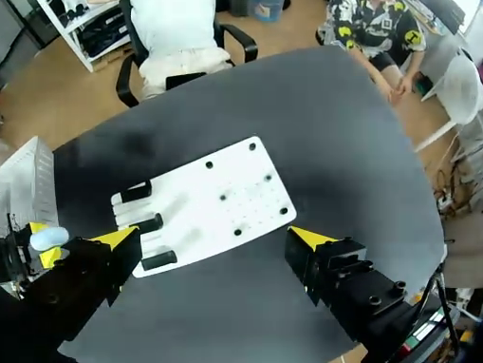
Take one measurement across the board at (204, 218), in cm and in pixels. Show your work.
Actual span ≈ 15.8 cm
Edges: (182, 166), (219, 253)
Span in pixels = √((219 - 182)² + (253 - 166)²) = 95 px
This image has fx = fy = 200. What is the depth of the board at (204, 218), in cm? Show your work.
Depth = focal length × actual span / span in pixels = 200 × 15.8 / 95 = 33.3 cm
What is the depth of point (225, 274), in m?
0.286
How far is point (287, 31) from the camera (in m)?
1.514
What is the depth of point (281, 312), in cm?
25.4
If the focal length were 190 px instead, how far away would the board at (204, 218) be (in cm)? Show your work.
Depth = focal length × actual span / span in pixels = 190 × 15.8 / 95 = 31.6 cm
